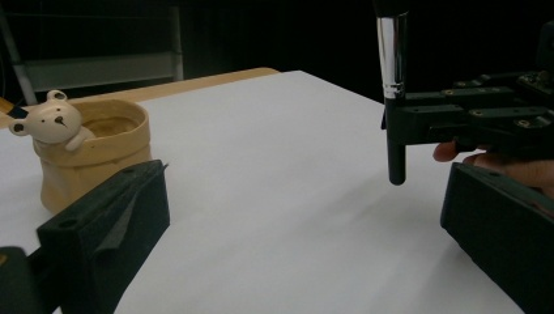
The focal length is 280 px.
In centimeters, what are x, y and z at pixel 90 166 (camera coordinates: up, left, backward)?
(-0.6, 12.9, -19.5)

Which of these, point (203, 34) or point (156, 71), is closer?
point (156, 71)

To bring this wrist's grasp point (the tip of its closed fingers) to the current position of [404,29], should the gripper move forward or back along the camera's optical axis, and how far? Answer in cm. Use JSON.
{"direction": "forward", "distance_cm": 3.3}

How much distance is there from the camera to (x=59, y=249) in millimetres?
53

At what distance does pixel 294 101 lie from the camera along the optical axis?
1.637ft

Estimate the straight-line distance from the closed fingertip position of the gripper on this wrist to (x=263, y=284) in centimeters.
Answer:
12.4

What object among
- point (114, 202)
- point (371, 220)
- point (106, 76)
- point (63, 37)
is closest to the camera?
point (114, 202)

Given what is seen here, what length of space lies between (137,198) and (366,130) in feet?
1.342

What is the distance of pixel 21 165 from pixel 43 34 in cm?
143.1

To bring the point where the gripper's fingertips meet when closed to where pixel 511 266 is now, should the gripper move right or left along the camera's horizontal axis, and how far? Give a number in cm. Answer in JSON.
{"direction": "right", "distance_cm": 4.6}

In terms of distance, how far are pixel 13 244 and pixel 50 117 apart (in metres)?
0.109

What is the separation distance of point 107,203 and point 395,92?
15.7 centimetres

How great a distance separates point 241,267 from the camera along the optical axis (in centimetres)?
21.1

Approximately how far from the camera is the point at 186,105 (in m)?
0.429

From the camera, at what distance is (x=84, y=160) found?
19.1 centimetres

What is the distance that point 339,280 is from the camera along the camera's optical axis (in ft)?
0.698

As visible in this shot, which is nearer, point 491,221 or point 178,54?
point 491,221

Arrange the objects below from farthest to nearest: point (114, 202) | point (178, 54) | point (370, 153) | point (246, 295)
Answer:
1. point (178, 54)
2. point (370, 153)
3. point (246, 295)
4. point (114, 202)

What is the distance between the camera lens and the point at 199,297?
188 mm

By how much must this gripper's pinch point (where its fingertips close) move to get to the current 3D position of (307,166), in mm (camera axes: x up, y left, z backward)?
(-3, -26, -220)

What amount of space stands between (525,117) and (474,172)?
121 millimetres

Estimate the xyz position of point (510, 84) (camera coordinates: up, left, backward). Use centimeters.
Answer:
(5.2, -16.4, -19.9)

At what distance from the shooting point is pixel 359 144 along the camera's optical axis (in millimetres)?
397

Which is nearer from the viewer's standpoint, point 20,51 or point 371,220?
point 371,220

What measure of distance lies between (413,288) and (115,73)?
1.780 m

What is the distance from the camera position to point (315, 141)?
38.6 cm

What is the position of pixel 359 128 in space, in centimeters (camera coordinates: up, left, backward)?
(4.4, -12.7, -43.7)
